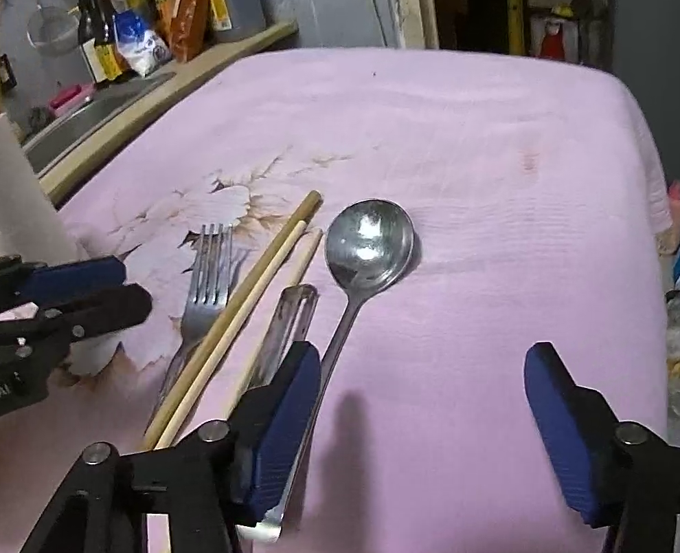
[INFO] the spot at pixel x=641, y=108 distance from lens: 77.6 cm
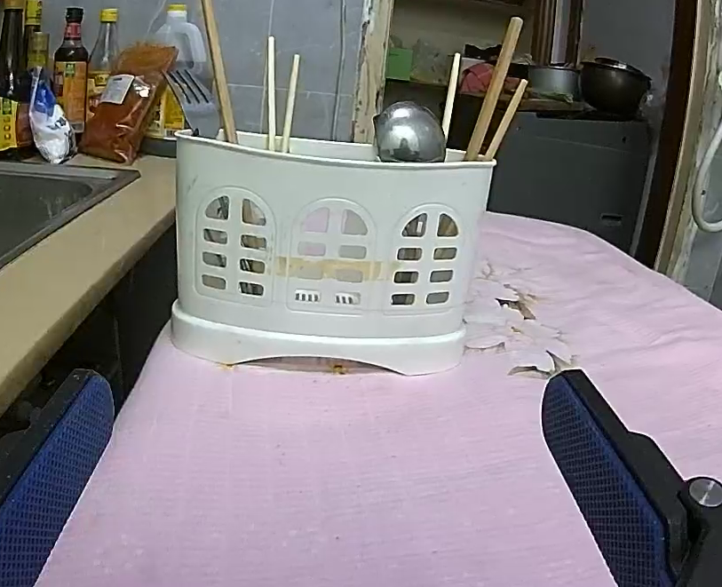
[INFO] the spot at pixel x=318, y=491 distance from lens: 22.2 cm
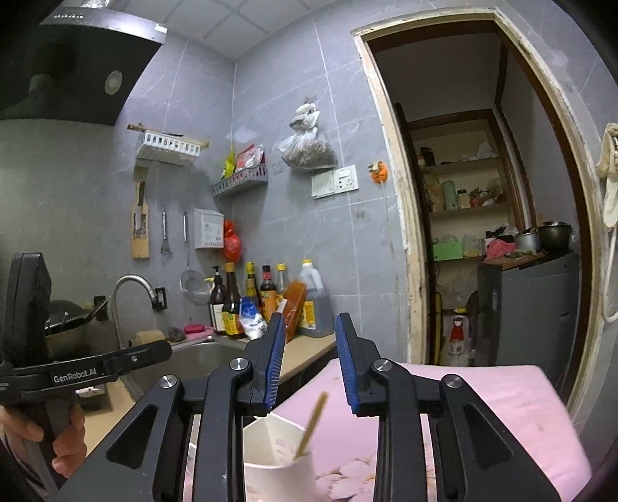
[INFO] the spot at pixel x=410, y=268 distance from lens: 67.2 cm
